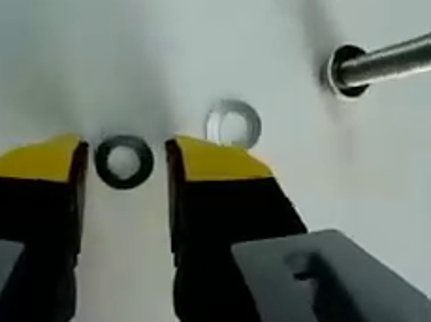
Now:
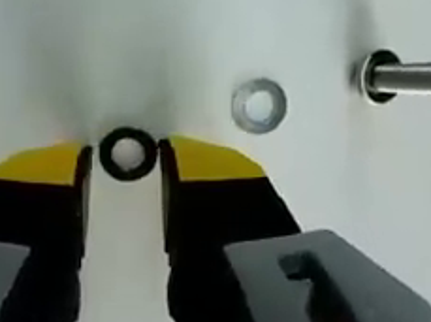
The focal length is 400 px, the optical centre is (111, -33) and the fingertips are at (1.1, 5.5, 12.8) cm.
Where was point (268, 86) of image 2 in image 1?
[238, 107]
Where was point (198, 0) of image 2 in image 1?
[151, 36]
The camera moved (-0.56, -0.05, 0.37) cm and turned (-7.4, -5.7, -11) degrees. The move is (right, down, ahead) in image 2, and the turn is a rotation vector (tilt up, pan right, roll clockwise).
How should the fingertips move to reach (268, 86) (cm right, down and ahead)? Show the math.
Same point in image 1: (238, 107)
Lens distortion: too large to triangulate
Estimated depth ≈ 12.8 cm
Right of the camera ≈ 5.5 cm
Down from the camera ≈ 4.2 cm
From the fingertips = (right, down, depth) - fingertips = (5.5, 4.2, 12.8) - (1.1, 5.5, 12.8) = (4.4, -1.3, 0.0) cm
Between the fingers? maybe
